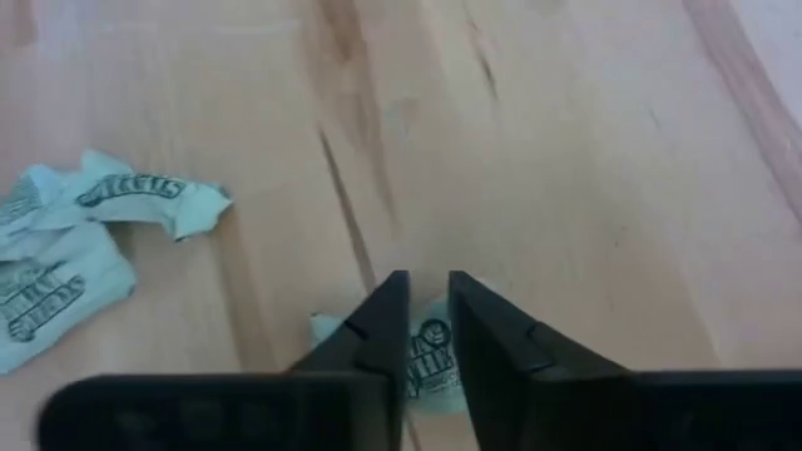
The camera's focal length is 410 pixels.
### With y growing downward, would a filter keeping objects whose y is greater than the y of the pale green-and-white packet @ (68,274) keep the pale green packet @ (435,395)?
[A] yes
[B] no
A

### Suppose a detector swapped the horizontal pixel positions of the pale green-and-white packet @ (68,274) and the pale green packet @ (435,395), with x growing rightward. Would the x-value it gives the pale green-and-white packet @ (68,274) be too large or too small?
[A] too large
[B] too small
A

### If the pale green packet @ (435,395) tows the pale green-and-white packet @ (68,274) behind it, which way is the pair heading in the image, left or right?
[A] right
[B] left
A

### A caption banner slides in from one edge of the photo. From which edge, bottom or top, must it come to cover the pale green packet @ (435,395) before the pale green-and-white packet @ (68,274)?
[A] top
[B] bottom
B

